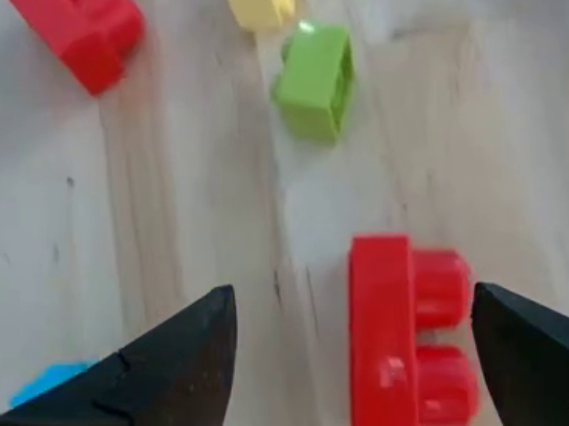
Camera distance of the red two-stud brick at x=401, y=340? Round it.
15 cm.
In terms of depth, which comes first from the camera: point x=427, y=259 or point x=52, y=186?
Point x=427, y=259.
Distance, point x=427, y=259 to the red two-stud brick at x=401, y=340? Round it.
3 cm.
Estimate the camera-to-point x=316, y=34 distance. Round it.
18 cm.
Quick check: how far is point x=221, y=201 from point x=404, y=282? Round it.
9 cm.
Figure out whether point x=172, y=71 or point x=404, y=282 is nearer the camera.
Point x=404, y=282.
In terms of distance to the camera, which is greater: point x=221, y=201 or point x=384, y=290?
Point x=221, y=201.
